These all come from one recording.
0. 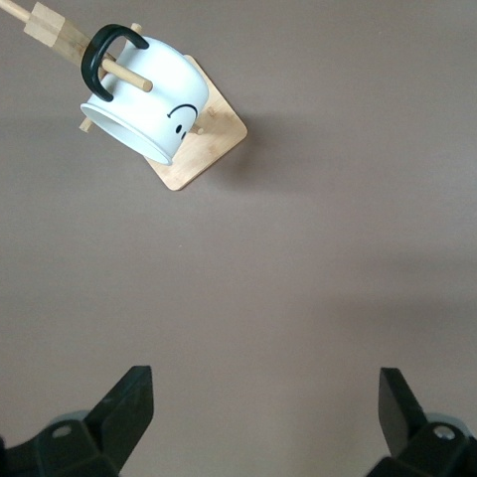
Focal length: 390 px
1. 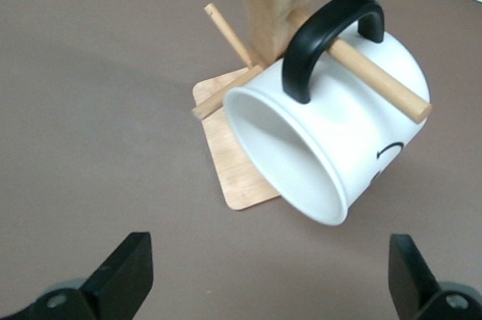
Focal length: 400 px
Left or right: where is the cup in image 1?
right
